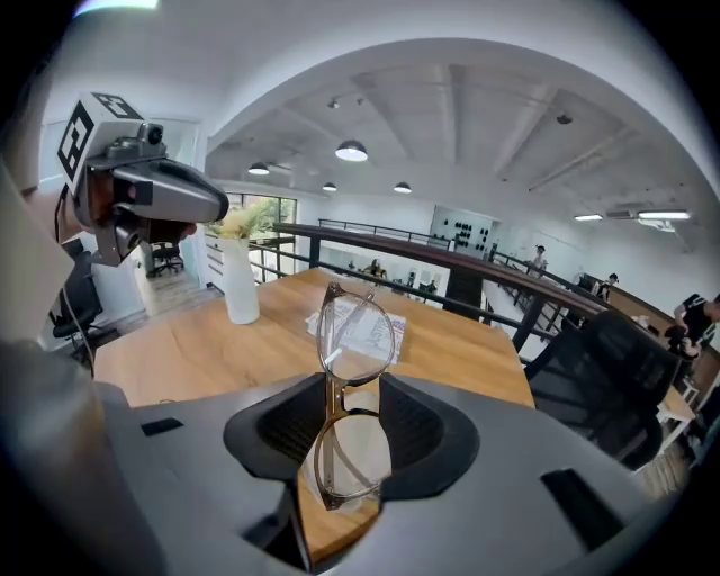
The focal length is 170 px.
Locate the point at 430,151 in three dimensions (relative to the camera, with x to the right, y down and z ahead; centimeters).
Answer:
(210.8, -400.4, 396.4)

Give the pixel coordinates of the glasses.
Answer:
(354, 334)

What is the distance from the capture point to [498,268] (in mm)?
638

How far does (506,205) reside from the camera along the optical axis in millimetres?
4323

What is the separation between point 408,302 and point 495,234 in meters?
7.932

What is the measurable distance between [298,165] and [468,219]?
6792 millimetres

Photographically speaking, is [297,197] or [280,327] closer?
[280,327]

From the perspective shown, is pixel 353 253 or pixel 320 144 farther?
pixel 353 253

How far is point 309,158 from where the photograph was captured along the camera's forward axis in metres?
4.720

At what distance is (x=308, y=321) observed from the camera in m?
0.447

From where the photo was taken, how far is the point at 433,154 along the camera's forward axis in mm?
4103

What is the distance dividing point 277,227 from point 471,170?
20.539 ft

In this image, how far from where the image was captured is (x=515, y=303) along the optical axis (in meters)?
2.872

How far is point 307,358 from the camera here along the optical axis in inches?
14.70

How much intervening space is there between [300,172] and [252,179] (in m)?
1.626

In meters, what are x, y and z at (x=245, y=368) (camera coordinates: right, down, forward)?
(-0.242, 0.173, 0.312)

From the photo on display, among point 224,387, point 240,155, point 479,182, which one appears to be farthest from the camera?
point 479,182

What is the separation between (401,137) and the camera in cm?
353.6
